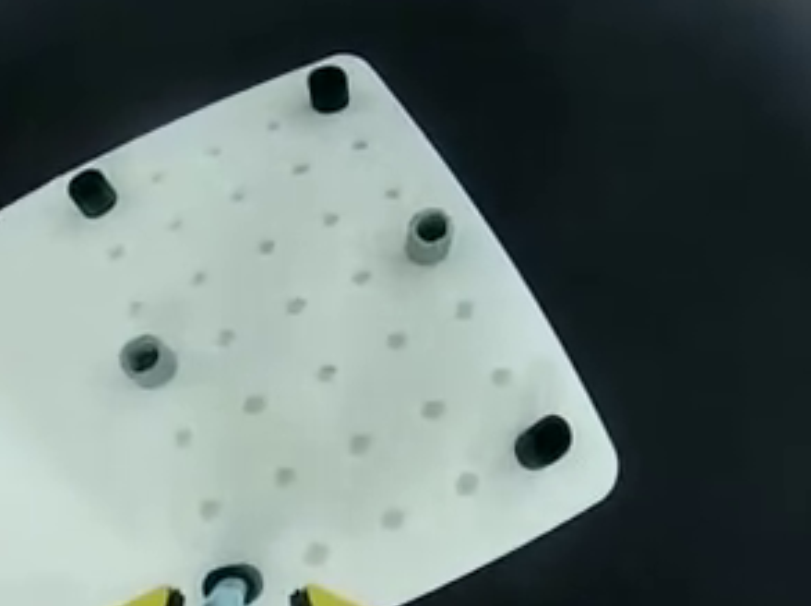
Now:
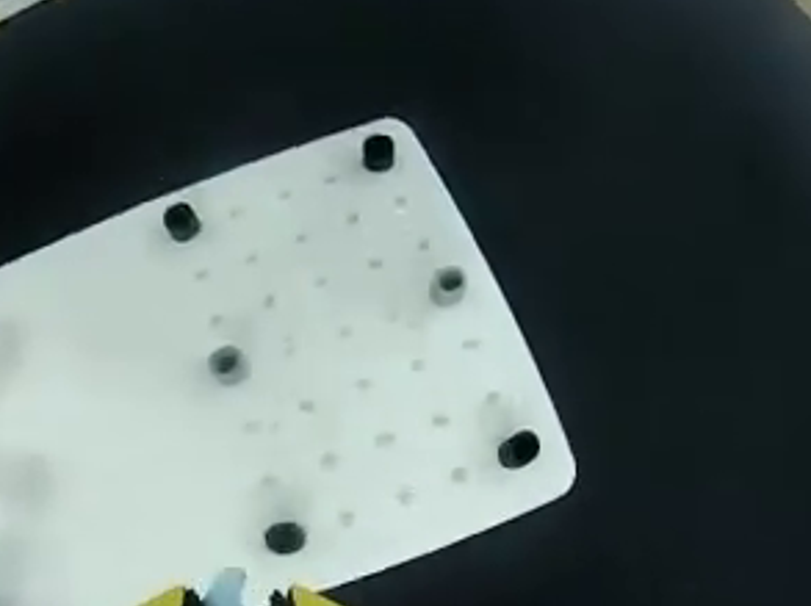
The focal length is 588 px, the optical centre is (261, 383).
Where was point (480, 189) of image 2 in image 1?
[459, 125]
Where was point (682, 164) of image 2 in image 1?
[692, 91]
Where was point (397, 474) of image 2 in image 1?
[380, 488]
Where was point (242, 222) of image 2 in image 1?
[165, 187]
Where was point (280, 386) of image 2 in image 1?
[218, 382]
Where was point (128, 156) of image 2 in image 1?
[42, 131]
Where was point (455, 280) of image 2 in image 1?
[437, 228]
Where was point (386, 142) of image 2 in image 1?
[337, 77]
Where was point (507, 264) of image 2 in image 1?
[502, 208]
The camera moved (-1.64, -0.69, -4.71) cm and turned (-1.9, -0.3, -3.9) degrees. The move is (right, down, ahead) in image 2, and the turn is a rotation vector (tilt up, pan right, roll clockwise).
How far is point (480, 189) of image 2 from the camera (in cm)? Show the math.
Same point in image 1: (459, 125)
Lens distortion: too large to triangulate
Estimated depth ~ 21.2 cm
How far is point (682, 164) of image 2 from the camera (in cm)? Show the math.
Same point in image 1: (692, 91)
Lens distortion: too large to triangulate
Estimated depth ~ 20.3 cm
